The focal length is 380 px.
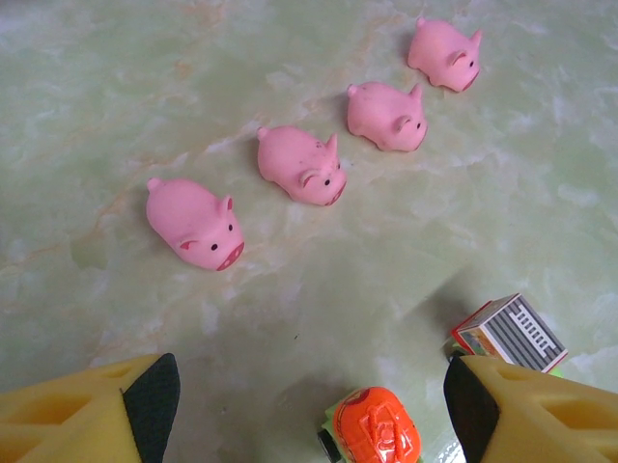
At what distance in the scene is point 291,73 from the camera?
23.1cm

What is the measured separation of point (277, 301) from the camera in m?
0.18

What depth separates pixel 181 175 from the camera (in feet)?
0.65

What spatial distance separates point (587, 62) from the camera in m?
0.27

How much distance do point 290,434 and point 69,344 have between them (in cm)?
10.2

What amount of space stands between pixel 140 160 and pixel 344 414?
0.514ft

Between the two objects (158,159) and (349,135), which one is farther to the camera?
(349,135)

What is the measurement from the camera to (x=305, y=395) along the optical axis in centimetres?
16.6

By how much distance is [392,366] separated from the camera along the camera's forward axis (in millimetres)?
175

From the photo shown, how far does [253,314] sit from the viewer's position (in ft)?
0.58

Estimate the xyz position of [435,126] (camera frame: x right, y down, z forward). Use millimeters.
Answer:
(77, -64, 230)

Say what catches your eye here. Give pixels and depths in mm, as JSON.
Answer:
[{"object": "orange-topped block", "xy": [377, 445], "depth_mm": 129}]

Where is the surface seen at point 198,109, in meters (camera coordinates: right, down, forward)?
(-0.062, -0.069, 0.213)

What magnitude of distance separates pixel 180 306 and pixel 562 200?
220 millimetres

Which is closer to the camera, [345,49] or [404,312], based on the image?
[404,312]

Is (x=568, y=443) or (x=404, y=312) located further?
(x=404, y=312)

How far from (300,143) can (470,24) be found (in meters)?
0.18

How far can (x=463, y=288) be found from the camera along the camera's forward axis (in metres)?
0.19
